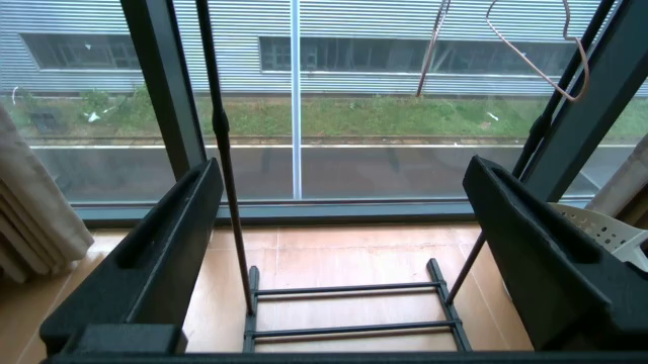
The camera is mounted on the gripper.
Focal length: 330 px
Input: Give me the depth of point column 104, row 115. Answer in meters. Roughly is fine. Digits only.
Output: 0.43
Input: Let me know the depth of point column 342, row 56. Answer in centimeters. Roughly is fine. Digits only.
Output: 40
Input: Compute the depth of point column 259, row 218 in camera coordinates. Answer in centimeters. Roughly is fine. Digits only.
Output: 50
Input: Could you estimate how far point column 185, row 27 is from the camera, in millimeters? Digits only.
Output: 362
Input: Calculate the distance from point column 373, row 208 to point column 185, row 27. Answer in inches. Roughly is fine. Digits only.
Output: 14
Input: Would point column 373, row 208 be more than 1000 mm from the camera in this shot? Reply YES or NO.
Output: NO
